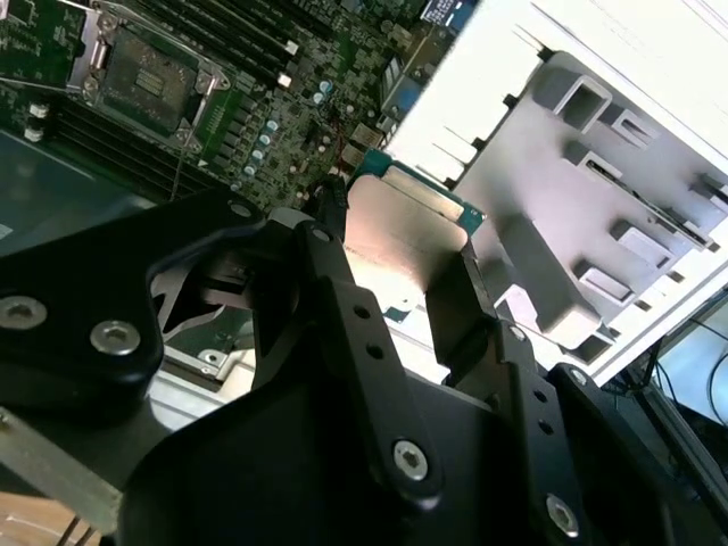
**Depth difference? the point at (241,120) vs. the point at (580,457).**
Roughly 24 centimetres.

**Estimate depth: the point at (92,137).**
Roughly 35 centimetres.

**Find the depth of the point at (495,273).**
Roughly 41 centimetres.

